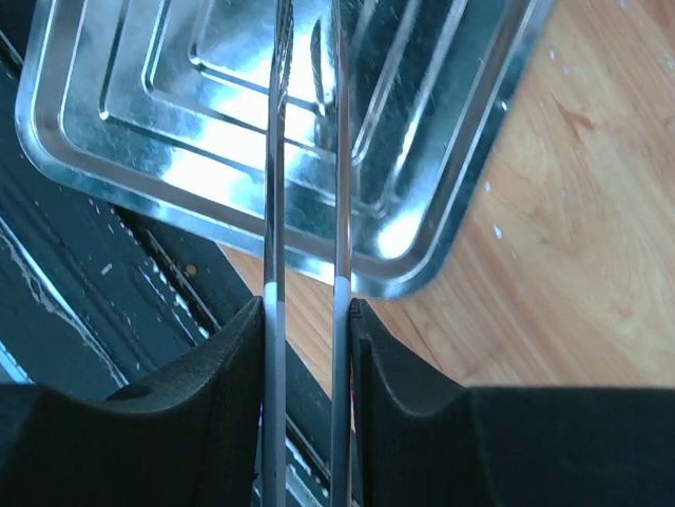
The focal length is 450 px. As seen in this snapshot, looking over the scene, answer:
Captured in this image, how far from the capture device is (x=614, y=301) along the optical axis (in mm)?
256

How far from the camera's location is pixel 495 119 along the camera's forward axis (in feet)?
0.783

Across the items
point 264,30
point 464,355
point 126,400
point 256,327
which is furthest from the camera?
point 464,355

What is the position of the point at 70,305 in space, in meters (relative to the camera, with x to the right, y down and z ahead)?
(-0.167, 0.033, 0.279)

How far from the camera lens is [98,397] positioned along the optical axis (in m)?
0.286

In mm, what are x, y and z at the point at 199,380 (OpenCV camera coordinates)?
(-25, 23, 81)

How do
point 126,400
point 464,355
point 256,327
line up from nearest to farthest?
point 126,400, point 256,327, point 464,355

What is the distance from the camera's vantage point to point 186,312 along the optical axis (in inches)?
10.92

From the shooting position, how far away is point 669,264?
250 mm

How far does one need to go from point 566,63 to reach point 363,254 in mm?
147

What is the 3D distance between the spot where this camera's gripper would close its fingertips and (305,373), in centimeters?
14.2

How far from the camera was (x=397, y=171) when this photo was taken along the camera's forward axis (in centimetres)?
25.2

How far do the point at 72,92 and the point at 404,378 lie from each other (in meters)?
0.268

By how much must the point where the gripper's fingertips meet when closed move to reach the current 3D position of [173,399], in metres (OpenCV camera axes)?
(-0.016, 0.004, -0.080)

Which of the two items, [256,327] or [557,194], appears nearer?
[256,327]

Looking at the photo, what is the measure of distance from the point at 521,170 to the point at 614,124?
0.052m

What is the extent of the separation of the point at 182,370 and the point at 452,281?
0.652 ft

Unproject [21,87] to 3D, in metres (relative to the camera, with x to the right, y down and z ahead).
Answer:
(-0.179, -0.094, 0.251)

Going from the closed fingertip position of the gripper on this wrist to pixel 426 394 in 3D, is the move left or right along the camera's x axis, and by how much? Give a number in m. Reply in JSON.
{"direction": "right", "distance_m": 0.023}

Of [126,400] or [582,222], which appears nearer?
[126,400]

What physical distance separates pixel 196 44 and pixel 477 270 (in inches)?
7.93

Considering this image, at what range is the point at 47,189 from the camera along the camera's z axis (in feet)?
0.882

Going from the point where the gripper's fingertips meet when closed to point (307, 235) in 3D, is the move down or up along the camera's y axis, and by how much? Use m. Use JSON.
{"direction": "up", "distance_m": 0.029}

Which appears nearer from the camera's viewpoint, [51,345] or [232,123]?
[232,123]

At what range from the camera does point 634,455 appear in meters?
0.032

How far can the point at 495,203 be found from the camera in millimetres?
252
